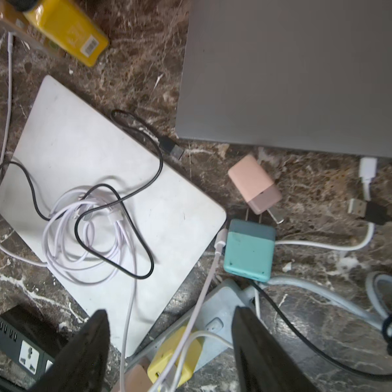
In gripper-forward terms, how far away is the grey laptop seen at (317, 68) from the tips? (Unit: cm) 16.0 cm.
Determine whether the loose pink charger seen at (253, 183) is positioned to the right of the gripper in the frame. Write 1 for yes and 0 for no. 1
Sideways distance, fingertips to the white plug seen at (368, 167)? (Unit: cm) 16.5 cm to the right.
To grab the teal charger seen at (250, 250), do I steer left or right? Right.
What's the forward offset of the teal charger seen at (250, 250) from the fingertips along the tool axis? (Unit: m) 0.097 m.
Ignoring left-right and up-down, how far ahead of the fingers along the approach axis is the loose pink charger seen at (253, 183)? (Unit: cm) 11.3 cm.
